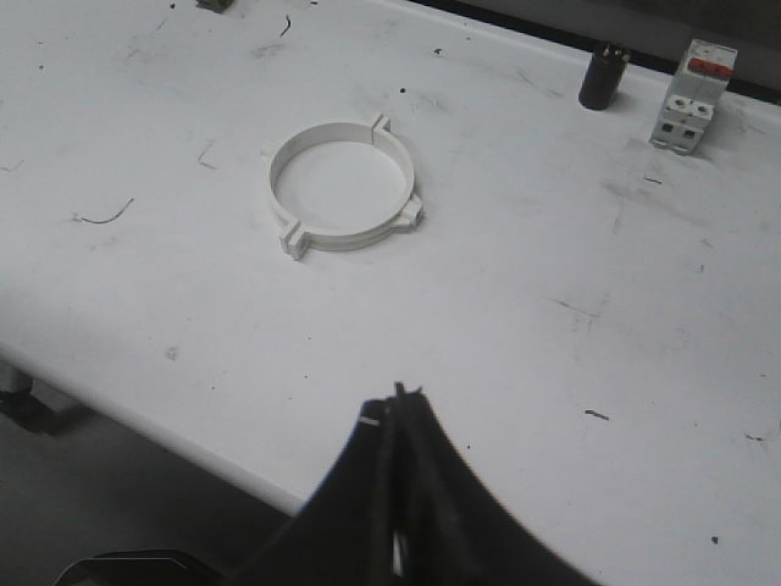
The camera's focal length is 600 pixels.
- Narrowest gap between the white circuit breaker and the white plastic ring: 20.2 cm
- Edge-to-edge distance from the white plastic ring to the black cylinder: 17.0 cm
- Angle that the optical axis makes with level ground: 60 degrees
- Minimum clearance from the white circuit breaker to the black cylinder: 3.8 cm
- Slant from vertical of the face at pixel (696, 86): 2 degrees
